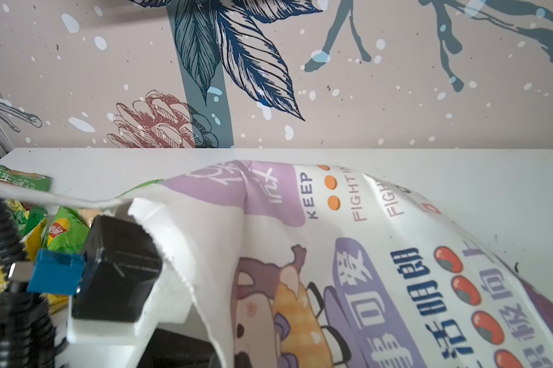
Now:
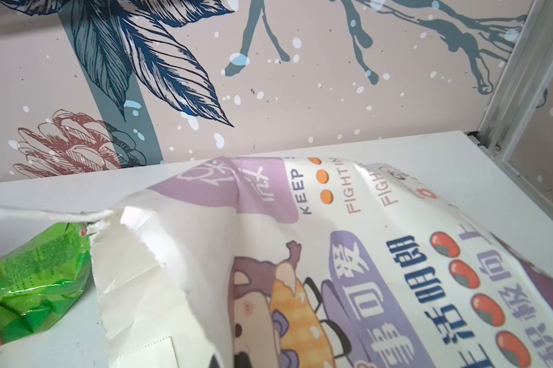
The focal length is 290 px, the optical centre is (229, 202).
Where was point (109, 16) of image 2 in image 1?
[208, 11]
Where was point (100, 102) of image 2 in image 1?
[188, 86]
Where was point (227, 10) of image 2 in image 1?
[315, 9]
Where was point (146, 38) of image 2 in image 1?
[237, 31]
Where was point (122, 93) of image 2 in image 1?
[208, 80]
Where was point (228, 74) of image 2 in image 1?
[307, 70]
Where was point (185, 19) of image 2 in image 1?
[275, 16]
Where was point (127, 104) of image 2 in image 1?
[210, 90]
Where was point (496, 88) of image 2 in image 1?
out of view
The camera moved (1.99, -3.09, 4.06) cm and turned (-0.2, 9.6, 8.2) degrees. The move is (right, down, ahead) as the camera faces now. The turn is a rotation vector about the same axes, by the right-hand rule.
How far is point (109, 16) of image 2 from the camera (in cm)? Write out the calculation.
Match in image 1: (208, 11)
Lens distortion: small, but non-square pixels can throw off triangulation
Depth ≈ 41.8 cm
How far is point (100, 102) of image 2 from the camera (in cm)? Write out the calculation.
Match in image 1: (188, 86)
Lens distortion: small, but non-square pixels can throw off triangulation
Depth ≈ 49.6 cm
